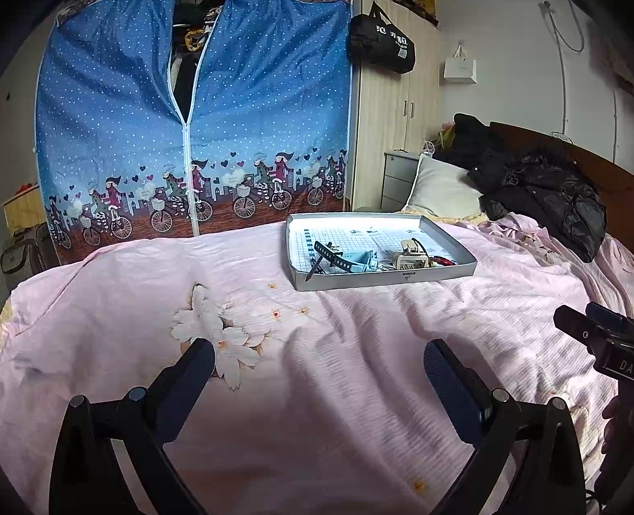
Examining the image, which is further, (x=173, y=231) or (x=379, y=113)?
(x=379, y=113)

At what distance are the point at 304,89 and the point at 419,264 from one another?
91.8 cm

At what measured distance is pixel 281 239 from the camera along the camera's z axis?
20.07 inches

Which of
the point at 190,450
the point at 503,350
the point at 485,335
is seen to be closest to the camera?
the point at 190,450

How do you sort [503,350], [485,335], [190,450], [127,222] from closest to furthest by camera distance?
1. [190,450]
2. [503,350]
3. [485,335]
4. [127,222]

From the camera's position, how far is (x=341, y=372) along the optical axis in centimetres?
24.6

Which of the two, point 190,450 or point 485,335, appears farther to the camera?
point 485,335

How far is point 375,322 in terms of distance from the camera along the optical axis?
0.316 m

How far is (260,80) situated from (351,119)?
524 millimetres

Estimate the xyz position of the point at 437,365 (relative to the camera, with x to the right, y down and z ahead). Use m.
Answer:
(0.049, 0.043, 0.086)

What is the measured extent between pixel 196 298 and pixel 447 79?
1.890 metres

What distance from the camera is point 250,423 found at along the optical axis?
0.179m

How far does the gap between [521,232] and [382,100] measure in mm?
1018

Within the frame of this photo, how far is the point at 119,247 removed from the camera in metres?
0.422

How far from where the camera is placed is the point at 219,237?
20.79 inches

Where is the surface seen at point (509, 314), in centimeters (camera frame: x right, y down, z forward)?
(31.8, 9.0, 31.2)

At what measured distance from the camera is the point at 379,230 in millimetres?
583

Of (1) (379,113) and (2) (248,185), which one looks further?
(1) (379,113)

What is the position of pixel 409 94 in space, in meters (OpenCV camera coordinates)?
(0.558, -1.001, 1.198)

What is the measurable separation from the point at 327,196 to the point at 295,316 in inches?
39.88

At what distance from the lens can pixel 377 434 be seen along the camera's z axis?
0.546 feet

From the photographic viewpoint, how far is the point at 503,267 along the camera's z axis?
42.2 cm

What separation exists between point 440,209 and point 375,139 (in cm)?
64.0
